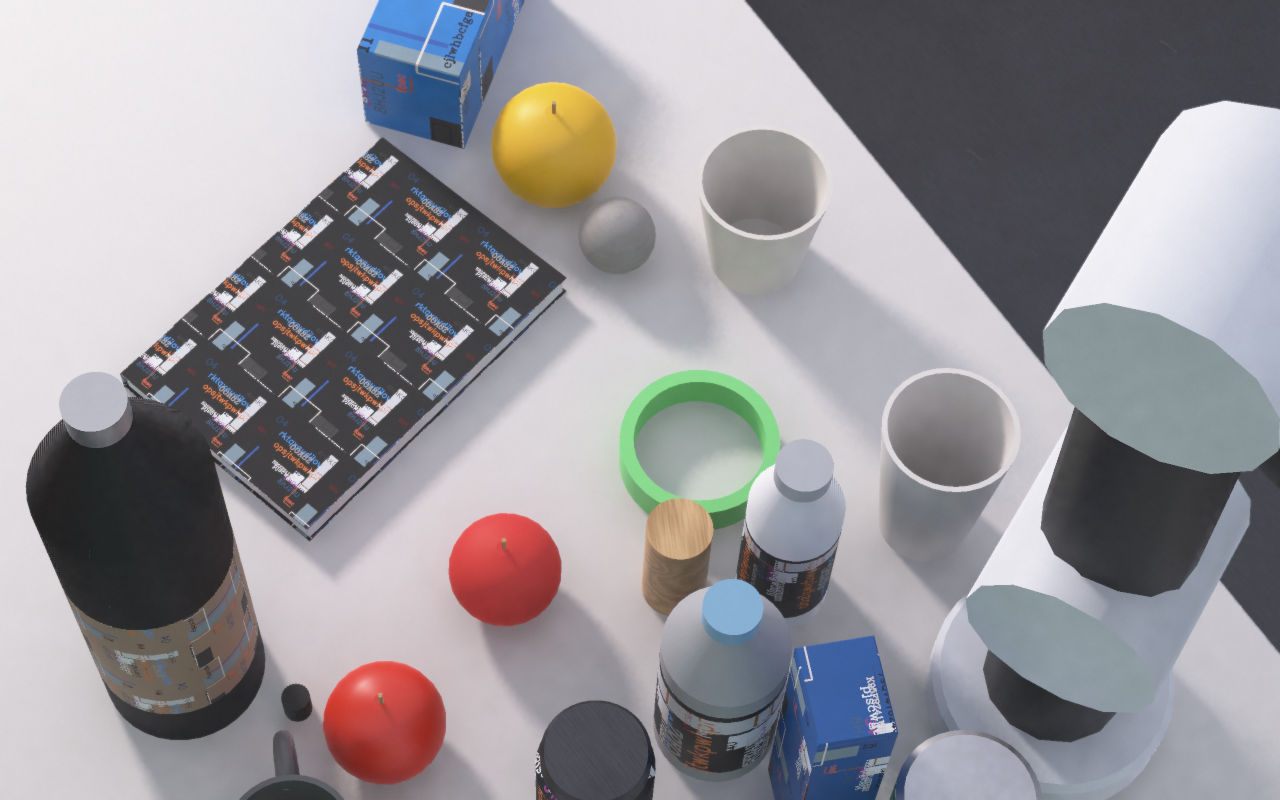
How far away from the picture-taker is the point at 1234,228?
0.952 meters

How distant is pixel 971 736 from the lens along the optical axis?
125.6 cm

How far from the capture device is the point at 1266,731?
1.379 m

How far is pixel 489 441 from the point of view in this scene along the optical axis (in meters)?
1.449

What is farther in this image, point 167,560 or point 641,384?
point 641,384

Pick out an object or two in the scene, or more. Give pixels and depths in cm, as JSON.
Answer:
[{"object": "bottle", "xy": [721, 681], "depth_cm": 124.8}]

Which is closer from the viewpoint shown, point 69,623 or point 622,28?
point 69,623

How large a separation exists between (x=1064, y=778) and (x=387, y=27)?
0.589 metres

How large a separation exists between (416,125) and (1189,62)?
1.105 meters

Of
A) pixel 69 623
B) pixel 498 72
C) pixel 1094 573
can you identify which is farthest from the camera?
pixel 498 72

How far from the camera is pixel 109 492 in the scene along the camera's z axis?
1129 millimetres

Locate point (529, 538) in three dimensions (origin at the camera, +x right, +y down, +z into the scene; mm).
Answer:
(-60, 75, 1361)

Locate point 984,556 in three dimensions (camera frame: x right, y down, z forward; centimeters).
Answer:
(19.6, 8.9, 142.4)

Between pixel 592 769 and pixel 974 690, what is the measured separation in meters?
0.240

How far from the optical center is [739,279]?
58.35 inches

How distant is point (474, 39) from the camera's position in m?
1.487

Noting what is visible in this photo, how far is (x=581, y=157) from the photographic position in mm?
1473
